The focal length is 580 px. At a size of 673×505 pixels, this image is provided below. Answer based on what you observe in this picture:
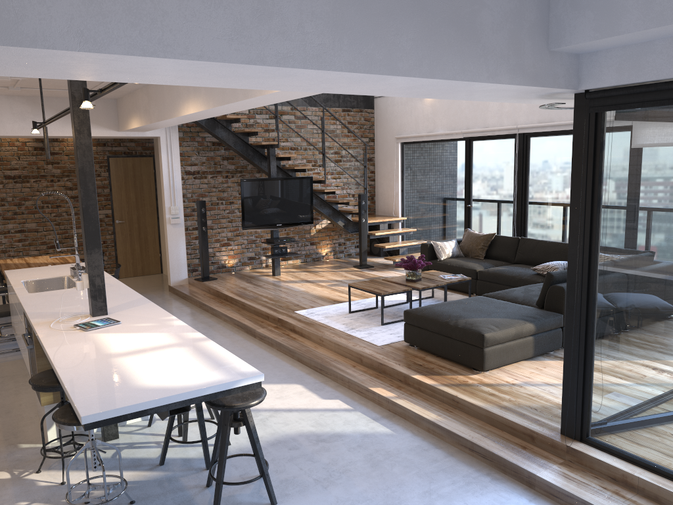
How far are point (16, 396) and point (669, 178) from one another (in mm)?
5113

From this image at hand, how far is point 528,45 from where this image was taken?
2.88m

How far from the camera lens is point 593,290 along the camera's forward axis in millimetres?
3354

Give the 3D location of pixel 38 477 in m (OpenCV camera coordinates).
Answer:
(-1.87, 1.35, 3.66)

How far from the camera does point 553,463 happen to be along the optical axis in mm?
3468

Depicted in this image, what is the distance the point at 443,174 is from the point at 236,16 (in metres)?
7.66

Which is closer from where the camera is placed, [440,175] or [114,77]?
[114,77]

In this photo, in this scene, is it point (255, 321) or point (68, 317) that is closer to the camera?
point (68, 317)

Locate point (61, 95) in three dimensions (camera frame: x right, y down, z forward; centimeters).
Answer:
(-358, -216, 758)

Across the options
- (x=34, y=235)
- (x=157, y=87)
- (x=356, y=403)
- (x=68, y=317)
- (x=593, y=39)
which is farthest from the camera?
(x=34, y=235)

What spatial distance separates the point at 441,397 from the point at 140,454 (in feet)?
7.15

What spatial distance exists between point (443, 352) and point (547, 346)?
0.91m

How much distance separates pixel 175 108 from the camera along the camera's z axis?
6.16 metres

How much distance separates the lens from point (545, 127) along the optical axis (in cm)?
762

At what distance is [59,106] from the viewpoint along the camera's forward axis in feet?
25.7

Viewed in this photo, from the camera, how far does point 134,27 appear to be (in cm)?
188

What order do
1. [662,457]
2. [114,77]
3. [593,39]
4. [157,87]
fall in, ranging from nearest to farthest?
[114,77], [593,39], [662,457], [157,87]

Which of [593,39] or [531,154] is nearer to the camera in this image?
[593,39]

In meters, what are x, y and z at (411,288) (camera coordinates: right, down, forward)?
(0.80, 0.30, 6.26)

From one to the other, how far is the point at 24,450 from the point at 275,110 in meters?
5.84

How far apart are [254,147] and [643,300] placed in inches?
264

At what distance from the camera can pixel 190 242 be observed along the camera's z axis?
906 cm

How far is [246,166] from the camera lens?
941 cm
